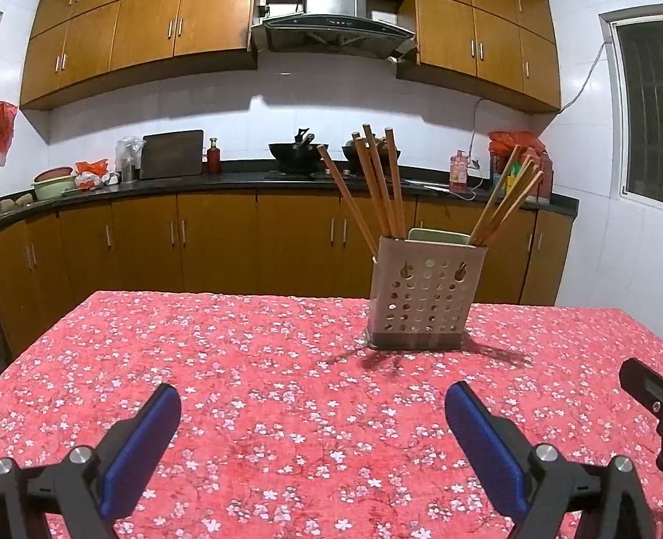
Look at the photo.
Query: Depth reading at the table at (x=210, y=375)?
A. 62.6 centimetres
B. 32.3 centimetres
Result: B.
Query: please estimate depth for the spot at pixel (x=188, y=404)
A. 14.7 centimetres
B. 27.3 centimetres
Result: B.
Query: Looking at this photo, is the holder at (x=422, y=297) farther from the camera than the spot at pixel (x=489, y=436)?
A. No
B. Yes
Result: B.
